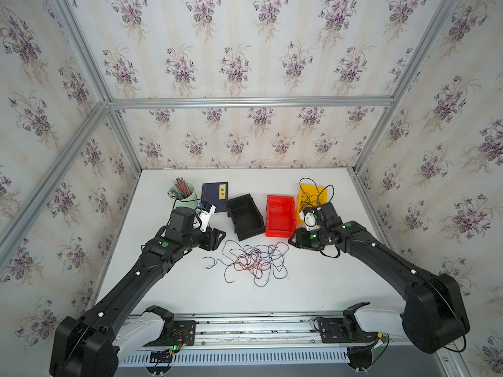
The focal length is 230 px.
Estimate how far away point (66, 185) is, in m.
0.764
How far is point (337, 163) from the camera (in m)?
1.272
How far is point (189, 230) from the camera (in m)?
0.638
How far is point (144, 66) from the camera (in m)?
0.878
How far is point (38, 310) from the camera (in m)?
0.650
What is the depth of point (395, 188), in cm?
101.3
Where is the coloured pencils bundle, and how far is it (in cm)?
(179, 188), 97.3 cm
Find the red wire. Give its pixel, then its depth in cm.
(257, 263), 89.2 cm
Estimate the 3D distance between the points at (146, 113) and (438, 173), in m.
1.179
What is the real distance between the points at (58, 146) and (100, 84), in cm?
31.0
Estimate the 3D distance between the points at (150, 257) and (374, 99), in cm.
102.8
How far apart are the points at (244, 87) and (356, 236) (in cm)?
71.7
